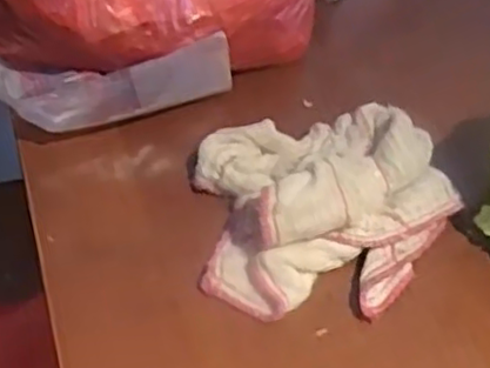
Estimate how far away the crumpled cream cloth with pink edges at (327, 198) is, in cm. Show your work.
Edges: (195, 188), (455, 188)
Real size ≈ 15.6 cm
Size in the image = 455 - 195 = 260 px
Focal length ≈ 780 px
Depth = focal length · real size / size in the image = 780 · 15.6 / 260 = 46.8 cm
